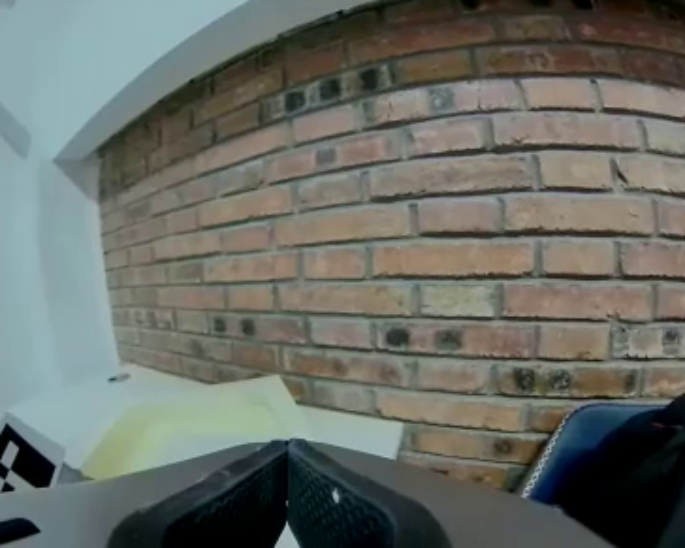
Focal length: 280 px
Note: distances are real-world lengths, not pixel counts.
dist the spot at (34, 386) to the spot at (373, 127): 42.0 inches
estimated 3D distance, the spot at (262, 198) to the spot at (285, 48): 11.7 inches
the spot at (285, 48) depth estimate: 18.3 inches
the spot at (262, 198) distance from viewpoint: 20.0 inches
